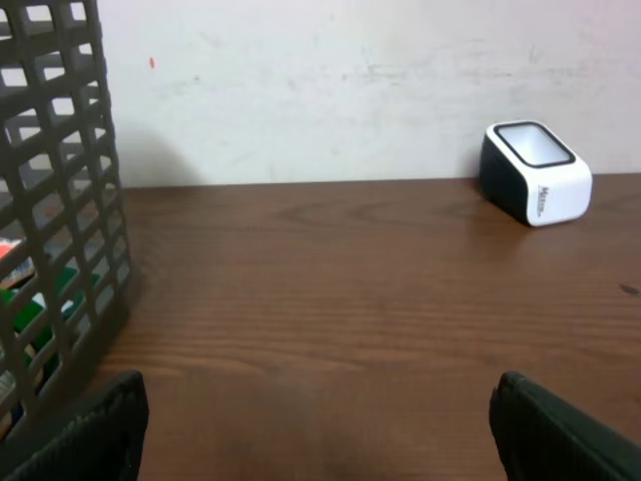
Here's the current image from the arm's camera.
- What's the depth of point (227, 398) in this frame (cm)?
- 30.1 centimeters
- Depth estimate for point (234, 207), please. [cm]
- 55.7 centimeters
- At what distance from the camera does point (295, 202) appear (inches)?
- 22.2 inches
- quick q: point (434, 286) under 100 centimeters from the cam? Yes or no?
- Yes
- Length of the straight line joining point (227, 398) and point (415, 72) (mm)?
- 442 millimeters
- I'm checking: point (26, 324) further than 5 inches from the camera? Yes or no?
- Yes
